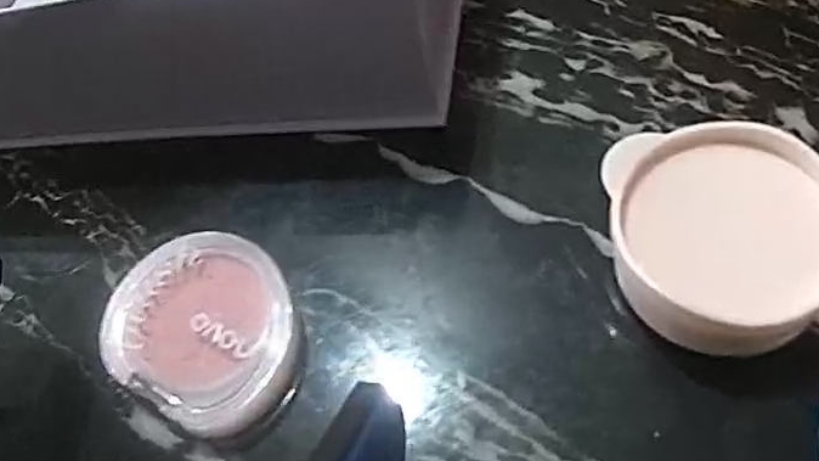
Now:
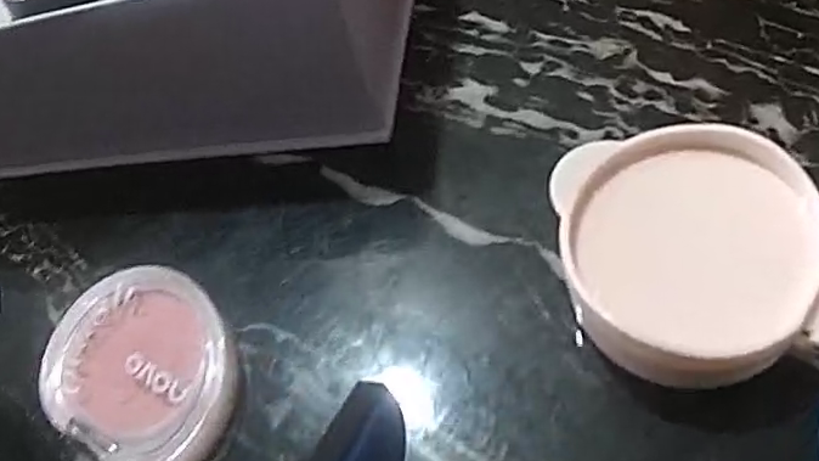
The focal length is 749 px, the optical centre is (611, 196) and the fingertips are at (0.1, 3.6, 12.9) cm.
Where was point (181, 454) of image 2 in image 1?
[247, 406]
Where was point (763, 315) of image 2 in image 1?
[789, 294]
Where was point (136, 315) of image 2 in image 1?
[201, 277]
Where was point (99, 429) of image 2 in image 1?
[161, 384]
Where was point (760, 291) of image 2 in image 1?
[786, 272]
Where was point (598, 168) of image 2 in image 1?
[643, 157]
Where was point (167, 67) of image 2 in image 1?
[235, 45]
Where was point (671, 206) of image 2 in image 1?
[708, 194]
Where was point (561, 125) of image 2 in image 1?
[605, 118]
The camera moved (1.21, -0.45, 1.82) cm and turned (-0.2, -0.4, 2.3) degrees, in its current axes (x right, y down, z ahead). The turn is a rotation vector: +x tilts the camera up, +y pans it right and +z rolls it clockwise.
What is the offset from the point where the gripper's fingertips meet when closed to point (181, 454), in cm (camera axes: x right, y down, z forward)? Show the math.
In image 1: (247, 406)
Lens distortion: too large to triangulate
Estimated depth ≈ 13.6 cm
Right of the camera ≈ -9.3 cm
Down from the camera ≈ 5.6 cm
From the fingertips = (right, down, depth) - fingertips = (-9.3, 5.6, 13.6) - (0.1, 3.6, 12.9) = (-9.4, 2.0, 0.7) cm
Between the fingers? no
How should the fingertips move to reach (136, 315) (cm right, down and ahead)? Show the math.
In image 1: (201, 277)
Lens distortion: too large to triangulate
Estimated depth ≈ 15.3 cm
Right of the camera ≈ -11.5 cm
Down from the camera ≈ 2.9 cm
From the fingertips = (right, down, depth) - fingertips = (-11.5, 2.9, 15.3) - (0.1, 3.6, 12.9) = (-11.6, -0.7, 2.4) cm
Between the fingers? no
